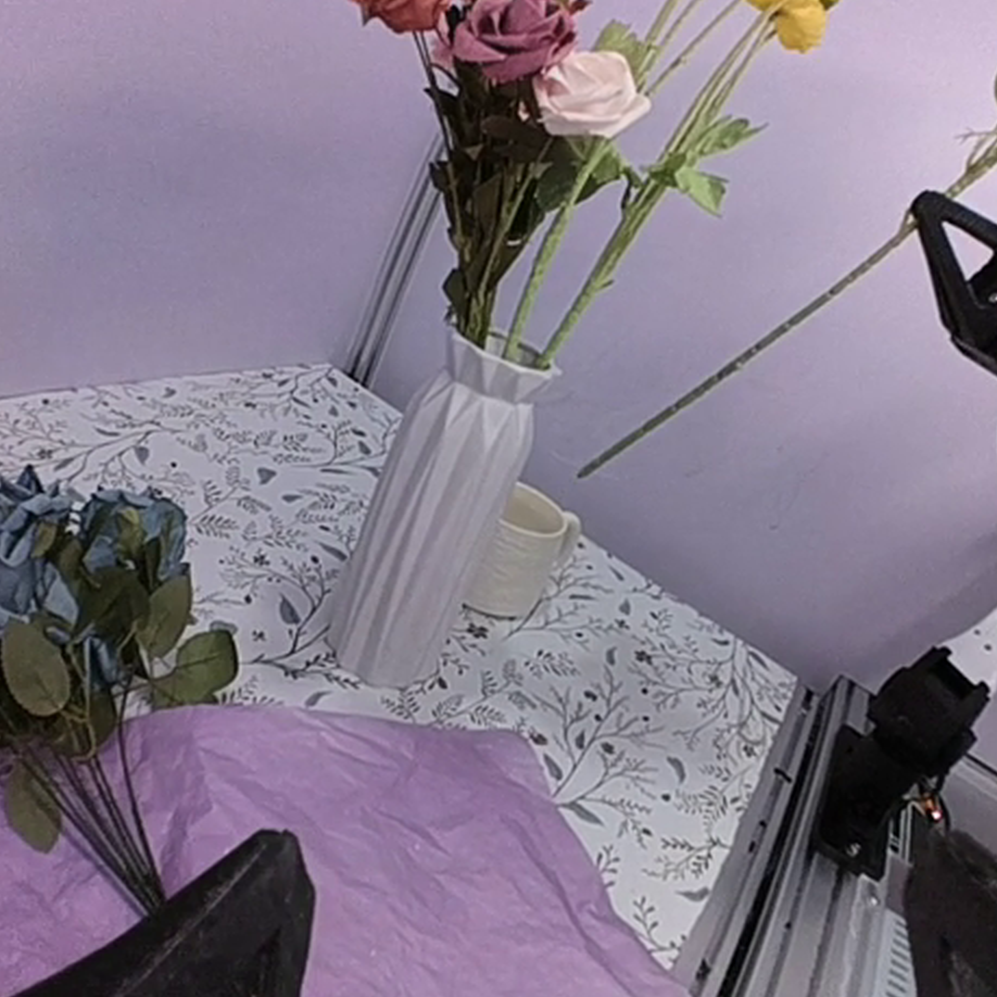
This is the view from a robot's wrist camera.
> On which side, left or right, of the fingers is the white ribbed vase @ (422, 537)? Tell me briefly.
Left, I think.
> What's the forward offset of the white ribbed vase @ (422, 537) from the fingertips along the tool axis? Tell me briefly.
12.5 inches or so.
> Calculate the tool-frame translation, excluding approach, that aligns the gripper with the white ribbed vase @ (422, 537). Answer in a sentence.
Shift 4.3 inches left and 4.5 inches down.
